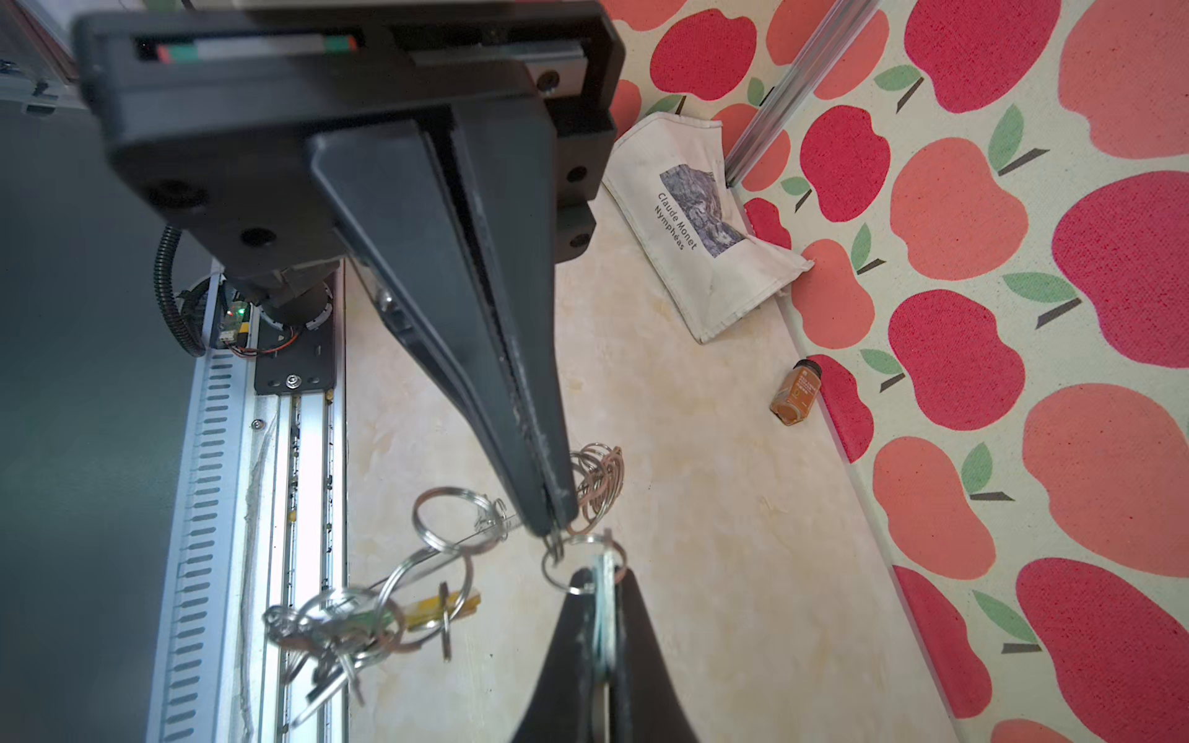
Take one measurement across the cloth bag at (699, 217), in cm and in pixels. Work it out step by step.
Real span ~ 35.0 cm
Opposite edges: (637, 123), (756, 305)
Span in the image = sqrt((756 - 637)**2 + (305 - 123)**2) = 217 px
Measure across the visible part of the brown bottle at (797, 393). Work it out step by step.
Real span ~ 11.2 cm
Opposite edges: (782, 421), (816, 363)
Span in the image = sqrt((816 - 782)**2 + (421 - 363)**2) = 67 px
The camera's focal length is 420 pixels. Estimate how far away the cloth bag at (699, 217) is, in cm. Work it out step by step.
Depth = focal length * real span / span in the image = 420 * 35.0 / 217 = 67.7 cm
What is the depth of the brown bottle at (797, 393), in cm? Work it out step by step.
Depth = focal length * real span / span in the image = 420 * 11.2 / 67 = 70.2 cm
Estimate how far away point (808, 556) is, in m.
0.591
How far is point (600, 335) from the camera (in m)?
0.618
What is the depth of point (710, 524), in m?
0.559
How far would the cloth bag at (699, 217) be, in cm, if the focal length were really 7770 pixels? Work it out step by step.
Depth = focal length * real span / span in the image = 7770 * 35.0 / 217 = 1253.2 cm
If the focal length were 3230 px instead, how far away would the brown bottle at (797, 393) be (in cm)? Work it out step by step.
Depth = focal length * real span / span in the image = 3230 * 11.2 / 67 = 539.9 cm
